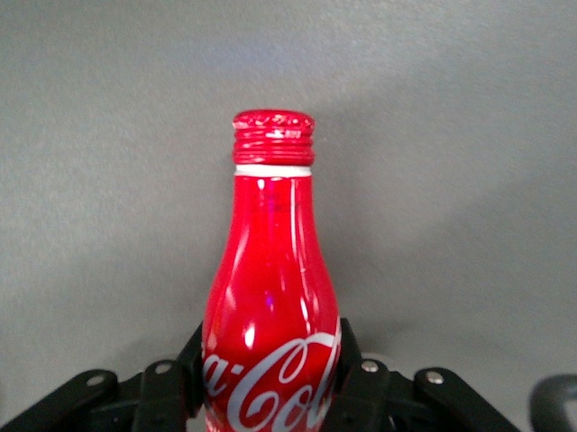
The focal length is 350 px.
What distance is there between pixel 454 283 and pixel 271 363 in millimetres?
107

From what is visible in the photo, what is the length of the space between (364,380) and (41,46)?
181mm

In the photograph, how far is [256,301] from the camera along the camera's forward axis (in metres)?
0.104

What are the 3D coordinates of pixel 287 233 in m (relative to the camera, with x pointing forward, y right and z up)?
(0.107, -0.002, -0.005)

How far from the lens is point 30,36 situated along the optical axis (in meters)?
0.146

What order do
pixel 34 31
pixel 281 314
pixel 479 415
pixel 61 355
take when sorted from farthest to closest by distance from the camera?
pixel 61 355 → pixel 34 31 → pixel 281 314 → pixel 479 415

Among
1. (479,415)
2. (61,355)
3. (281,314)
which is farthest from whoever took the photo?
(61,355)

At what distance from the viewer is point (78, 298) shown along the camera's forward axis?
0.165 meters

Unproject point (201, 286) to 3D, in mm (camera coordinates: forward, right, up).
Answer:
(164, -43, -33)

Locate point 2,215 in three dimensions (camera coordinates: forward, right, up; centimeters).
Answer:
(15.8, -13.3, 0.0)

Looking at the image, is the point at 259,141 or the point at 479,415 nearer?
the point at 479,415

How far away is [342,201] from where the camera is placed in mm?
159

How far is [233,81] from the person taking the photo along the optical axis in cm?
14.9

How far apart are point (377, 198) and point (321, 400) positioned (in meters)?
0.088

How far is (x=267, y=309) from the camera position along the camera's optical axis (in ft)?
0.338

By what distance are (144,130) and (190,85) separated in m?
0.028

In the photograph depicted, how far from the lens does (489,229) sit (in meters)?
0.162

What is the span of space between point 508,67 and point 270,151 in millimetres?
119

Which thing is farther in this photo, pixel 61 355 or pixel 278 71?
pixel 61 355

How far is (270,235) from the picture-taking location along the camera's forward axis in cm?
10.6

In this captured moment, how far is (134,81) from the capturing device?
14.9cm

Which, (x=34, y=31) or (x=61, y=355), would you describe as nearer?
(x=34, y=31)

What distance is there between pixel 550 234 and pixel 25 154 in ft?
0.800
